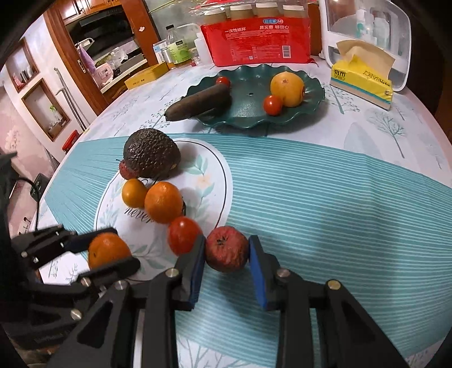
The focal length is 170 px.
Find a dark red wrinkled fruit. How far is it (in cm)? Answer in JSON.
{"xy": [226, 248], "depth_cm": 10.4}
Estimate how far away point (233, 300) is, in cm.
11.8
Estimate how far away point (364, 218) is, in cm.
12.3
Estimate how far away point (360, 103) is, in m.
0.211
